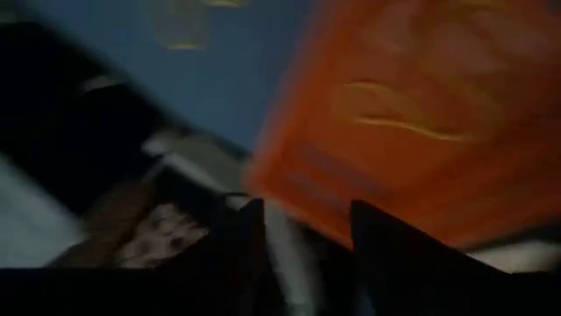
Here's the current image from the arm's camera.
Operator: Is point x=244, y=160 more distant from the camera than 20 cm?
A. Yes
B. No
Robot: A. Yes
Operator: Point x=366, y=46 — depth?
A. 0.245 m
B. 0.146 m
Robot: B. 0.146 m
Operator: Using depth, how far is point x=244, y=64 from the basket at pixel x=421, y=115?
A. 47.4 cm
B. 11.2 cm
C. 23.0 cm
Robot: B. 11.2 cm
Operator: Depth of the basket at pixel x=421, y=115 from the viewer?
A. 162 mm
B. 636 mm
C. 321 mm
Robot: A. 162 mm
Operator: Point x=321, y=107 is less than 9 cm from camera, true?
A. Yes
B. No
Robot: B. No
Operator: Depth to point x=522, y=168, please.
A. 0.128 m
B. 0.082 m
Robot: A. 0.128 m
